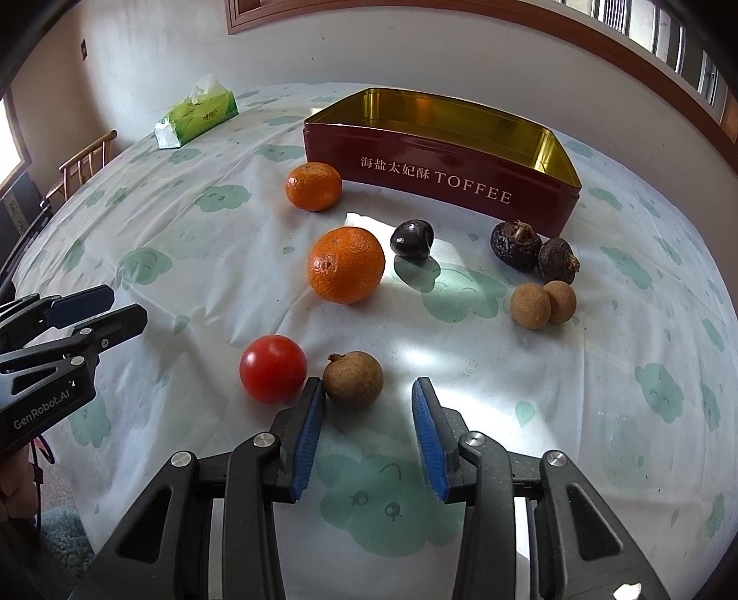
further back: the small round tan-brown longan at (529, 303) or the dark wrinkled fruit at (516, 244):
dark wrinkled fruit
the red tomato distance from viewpoint (inches):
4.3
the brown fruit at (352, 378) width estimate (inches):
1.0
